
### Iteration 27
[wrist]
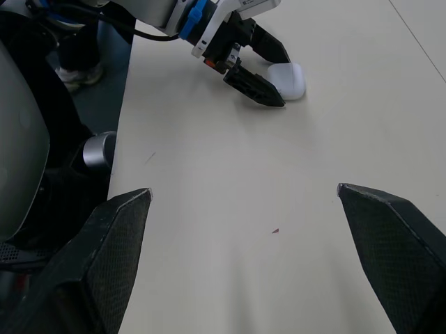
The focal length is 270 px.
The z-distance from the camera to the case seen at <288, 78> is 31.8 centimetres.
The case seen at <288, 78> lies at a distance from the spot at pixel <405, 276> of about 28.7 centimetres.

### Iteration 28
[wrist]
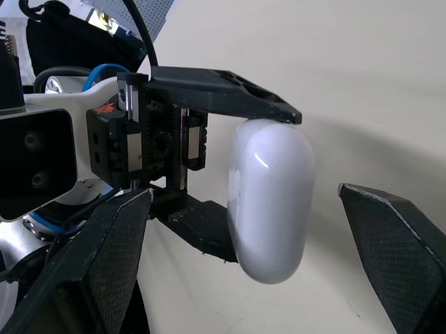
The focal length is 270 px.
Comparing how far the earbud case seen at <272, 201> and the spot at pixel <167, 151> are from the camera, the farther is the spot at pixel <167, 151>.
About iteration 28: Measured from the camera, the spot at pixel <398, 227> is 6.9 centimetres away.
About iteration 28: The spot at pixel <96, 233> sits 6.6 centimetres from the camera.
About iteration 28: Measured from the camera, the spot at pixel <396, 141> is 16.6 centimetres away.
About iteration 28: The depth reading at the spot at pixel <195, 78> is 10.9 centimetres.
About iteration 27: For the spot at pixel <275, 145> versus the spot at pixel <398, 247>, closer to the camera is the spot at pixel <398, 247>.
